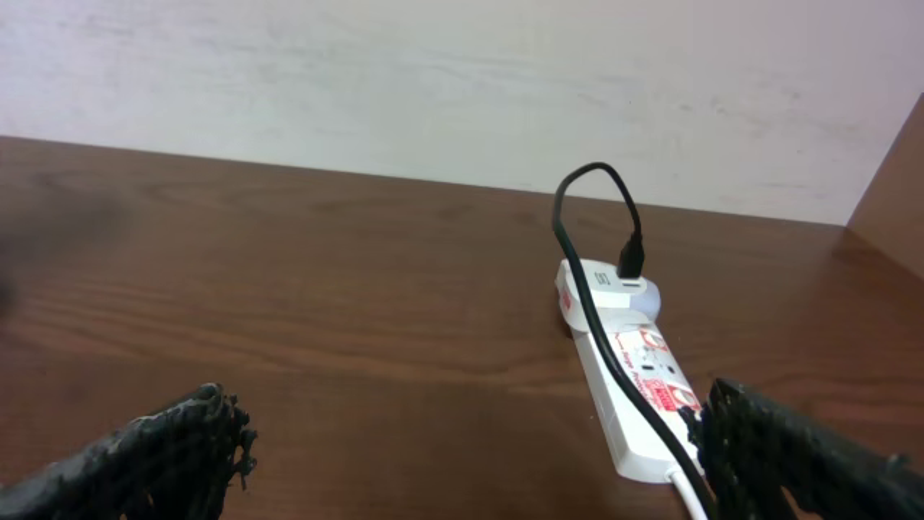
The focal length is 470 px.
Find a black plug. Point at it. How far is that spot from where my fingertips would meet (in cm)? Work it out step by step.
Where the fingertips would meet: pixel (457, 429), depth: about 9.5 cm
Black plug: pixel (633, 252), depth: about 34.9 cm
Ahead = object depth - fingertip depth = 34.9 - 9.5 = 25.4 cm
Right of the fingertips: about 13.1 cm
Down from the fingertips: about -3.9 cm
Straight-line distance = sqrt(ahead^2 + right^2 + down^2) = sqrt(25.4^2 + 13.1^2 + (-3.9)^2) = 28.8 cm
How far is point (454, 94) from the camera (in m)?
0.55
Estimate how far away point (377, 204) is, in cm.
53.6
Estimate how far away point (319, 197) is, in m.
0.54
